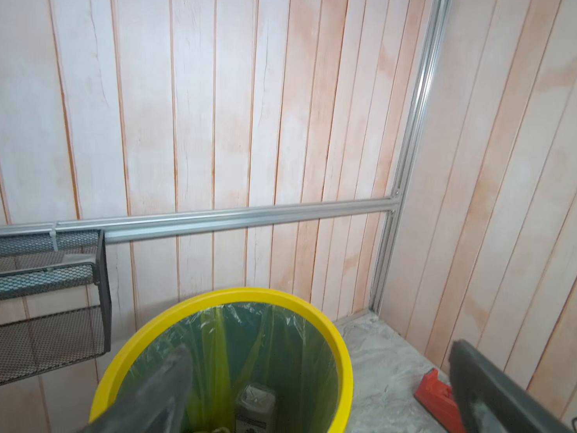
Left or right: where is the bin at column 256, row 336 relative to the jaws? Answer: left
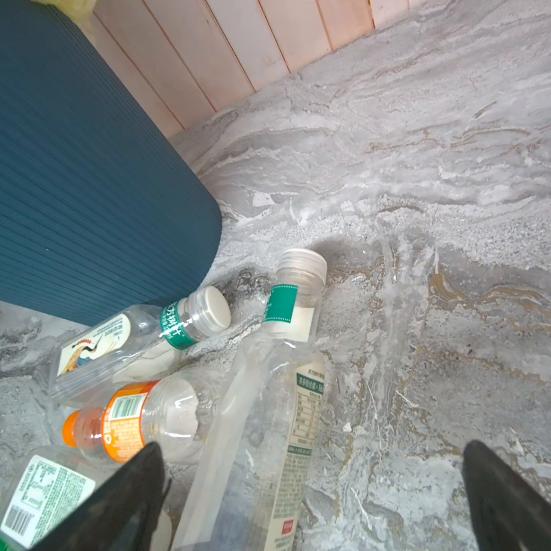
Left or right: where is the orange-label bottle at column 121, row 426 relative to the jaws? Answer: left
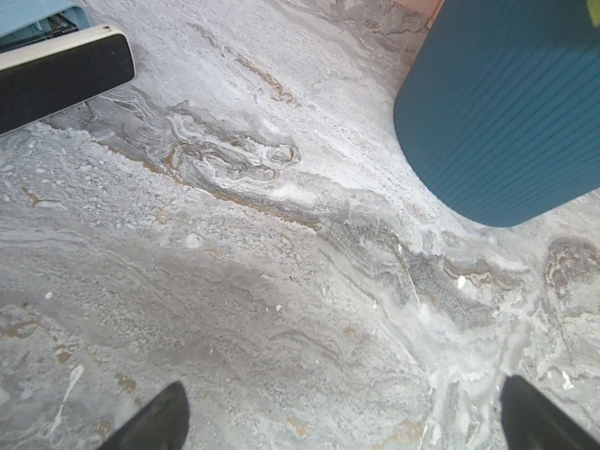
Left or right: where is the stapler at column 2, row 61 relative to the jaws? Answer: left
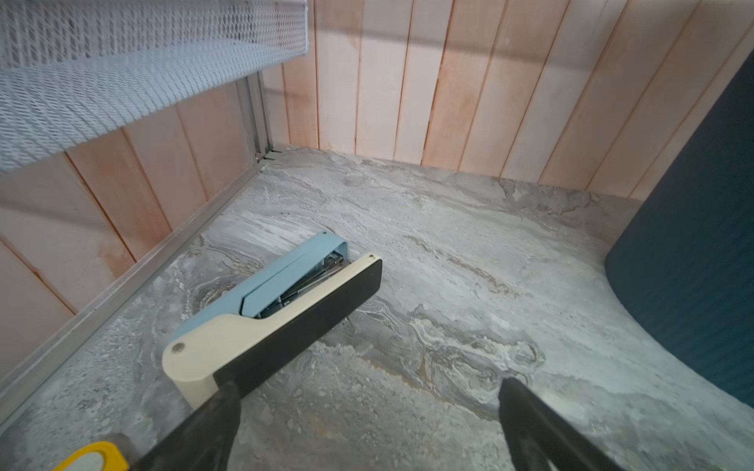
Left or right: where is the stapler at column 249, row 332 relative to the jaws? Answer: left
